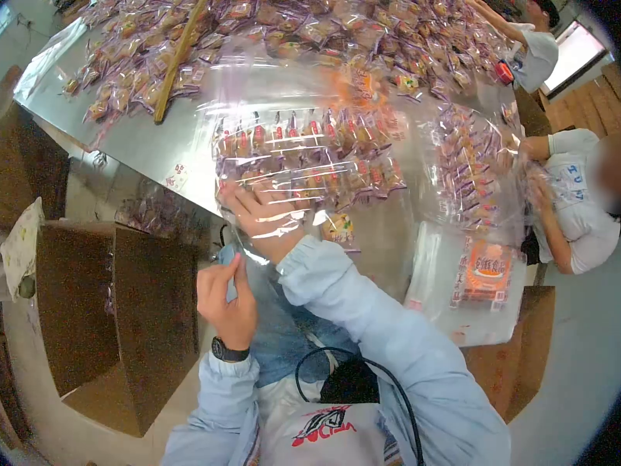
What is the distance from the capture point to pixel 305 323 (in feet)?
1.61

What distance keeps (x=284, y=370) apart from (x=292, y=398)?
0.07 metres

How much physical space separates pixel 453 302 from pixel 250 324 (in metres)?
0.42

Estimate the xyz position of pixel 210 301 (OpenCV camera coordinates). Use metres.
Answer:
(-0.127, 0.089, 0.279)

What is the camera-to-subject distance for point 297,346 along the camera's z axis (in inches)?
17.97

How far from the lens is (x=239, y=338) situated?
300 mm

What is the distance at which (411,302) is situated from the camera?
435mm

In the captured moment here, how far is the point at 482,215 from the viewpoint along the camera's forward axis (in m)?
0.42

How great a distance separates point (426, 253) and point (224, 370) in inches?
16.80

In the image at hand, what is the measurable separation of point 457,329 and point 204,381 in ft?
1.74

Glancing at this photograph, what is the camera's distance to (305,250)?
1.074ft

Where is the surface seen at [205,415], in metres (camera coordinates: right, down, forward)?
(-0.170, 0.313, 0.288)

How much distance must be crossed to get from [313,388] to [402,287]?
269mm

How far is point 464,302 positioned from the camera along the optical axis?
17.69 inches

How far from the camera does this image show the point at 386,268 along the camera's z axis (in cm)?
47.1

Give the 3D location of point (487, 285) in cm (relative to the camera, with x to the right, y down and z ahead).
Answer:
(43.6, 12.7, 45.7)

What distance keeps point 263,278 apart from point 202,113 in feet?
1.24

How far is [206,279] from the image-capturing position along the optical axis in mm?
286
